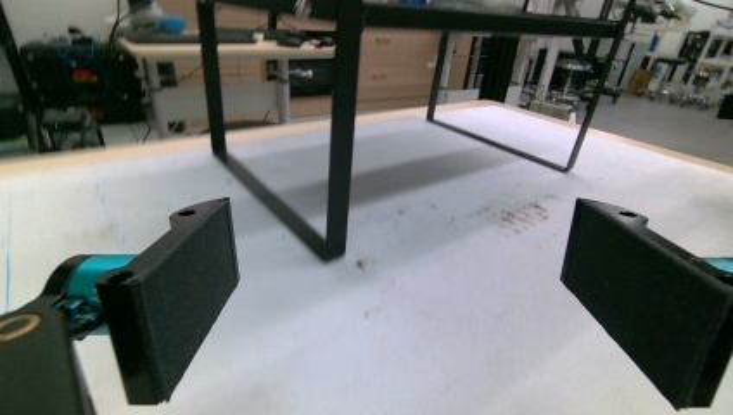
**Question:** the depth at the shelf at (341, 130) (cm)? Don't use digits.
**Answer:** twenty centimetres

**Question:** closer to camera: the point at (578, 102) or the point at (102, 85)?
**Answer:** the point at (102, 85)

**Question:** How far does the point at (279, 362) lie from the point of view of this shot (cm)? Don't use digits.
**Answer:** seventeen centimetres

